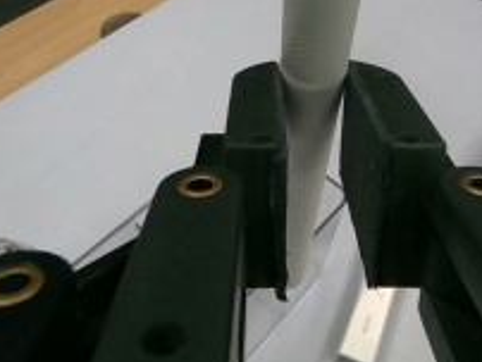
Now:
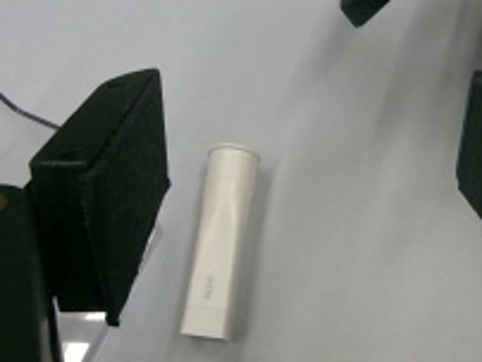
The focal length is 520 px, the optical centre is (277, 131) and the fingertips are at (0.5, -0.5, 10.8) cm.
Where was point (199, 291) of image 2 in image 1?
[357, 325]
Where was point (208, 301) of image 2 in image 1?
[364, 334]
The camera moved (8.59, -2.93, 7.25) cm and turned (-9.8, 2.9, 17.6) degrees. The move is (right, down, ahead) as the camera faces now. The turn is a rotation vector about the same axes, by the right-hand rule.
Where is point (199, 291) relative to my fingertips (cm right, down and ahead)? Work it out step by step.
Same point in image 1: (357, 325)
Lens distortion: small
Without the rotation = (357, 325) rotated by (9.8, -2.9, -17.6) degrees = (367, 202)
Shift in x = 367 − 199 = 168 px
Pixels from centre = 367 − 277 = 90 px
Depth = (focal length × move right − pixels from centre × move ahead) ÷ shift = (520 × 8.59 − 90 × 7.25) ÷ 168 = (4466.8 − 652.5) ÷ 168 = 3814.3 ÷ 168 = 22.7 cm
Right of the camera = (x − centre x) × depth ÷ focal length = (199 − 277) × 22.7 ÷ 520 = -3.4 cm
Down from the camera = (y − centre y) × depth ÷ focal length = (291 − 131) × 22.7 ÷ 520 = 7.0 cm
From the fingertips = (right, down, depth) − fingertips = (-3.4, 7.0, 22.7) − (0.5, -0.5, 10.8) = (-3.9, 7.5, 11.9) cm
Between the fingers? no
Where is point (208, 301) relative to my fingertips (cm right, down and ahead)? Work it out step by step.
Same point in image 1: (364, 334)
Lens distortion: small
Without the rotation = (364, 334) rotated by (9.8, -2.9, -17.6) degrees = (375, 208)
Shift in x = 375 − 208 = 167 px
Pixels from centre = 375 − 277 = 98 px
Depth = (focal length × move right − pixels from centre × move ahead) ÷ shift = (520 × 8.59 − 98 × 7.25) ÷ 167 = (4466.8 − 710.5) ÷ 167 = 3756.3 ÷ 167 = 22.5 cm
Right of the camera = (x − centre x) × depth ÷ focal length = (208 − 277) × 22.5 ÷ 520 = -3.0 cm
Down from the camera = (y − centre y) × depth ÷ focal length = (301 − 131) × 22.5 ÷ 520 = 7.4 cm
From the fingertips = (right, down, depth) − fingertips = (-3.0, 7.4, 22.5) − (0.5, -0.5, 10.8) = (-3.5, 7.9, 11.7) cm
Between the fingers? no
